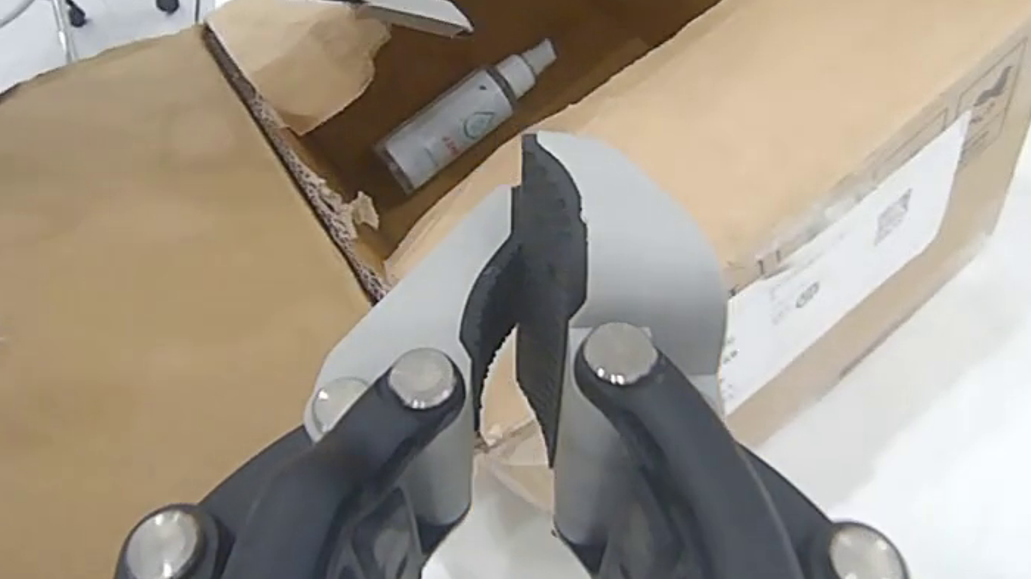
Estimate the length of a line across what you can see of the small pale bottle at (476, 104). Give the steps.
Physical size ≈ 12.1 cm
Opposite edges: (390, 173), (552, 45)
Size in the image = sqrt((552 - 390)^2 + (173 - 45)^2) = 206 px
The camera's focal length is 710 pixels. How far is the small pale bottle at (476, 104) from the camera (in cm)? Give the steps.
Distance from the camera = focal length * physical size / size in the image = 710 * 12.1 / 206 = 41.7 cm
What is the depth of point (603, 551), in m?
0.090
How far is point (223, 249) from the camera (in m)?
0.232
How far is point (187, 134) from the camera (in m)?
0.276
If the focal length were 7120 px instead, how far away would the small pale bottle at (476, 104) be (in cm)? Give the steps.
Distance from the camera = focal length * physical size / size in the image = 7120 * 12.1 / 206 = 418.2 cm
